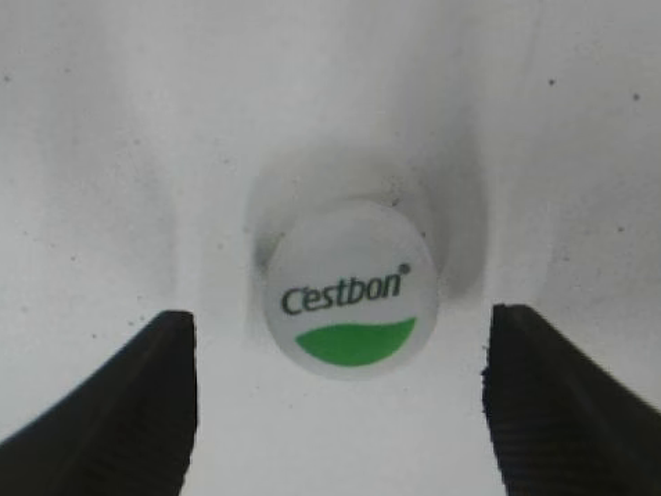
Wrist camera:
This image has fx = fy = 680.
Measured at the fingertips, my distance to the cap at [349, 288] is 0.015 metres.
